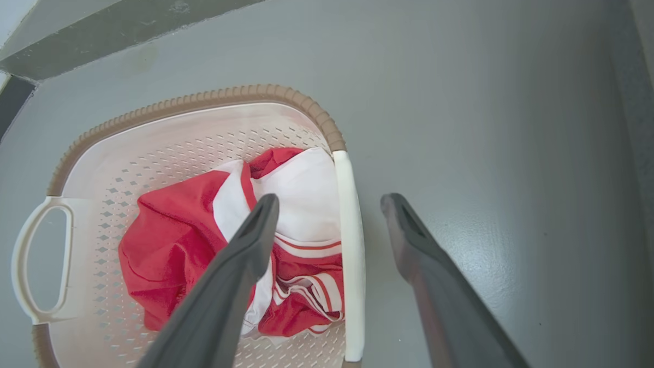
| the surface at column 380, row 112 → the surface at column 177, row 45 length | 34.3 cm |
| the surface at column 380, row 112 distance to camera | 30.2 cm |
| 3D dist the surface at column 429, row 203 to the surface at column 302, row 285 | 14.7 cm |
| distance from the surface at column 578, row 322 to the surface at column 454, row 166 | 16.4 cm |
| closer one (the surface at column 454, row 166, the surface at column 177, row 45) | The surface at column 454, row 166 |
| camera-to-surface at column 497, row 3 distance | 28.5 cm |
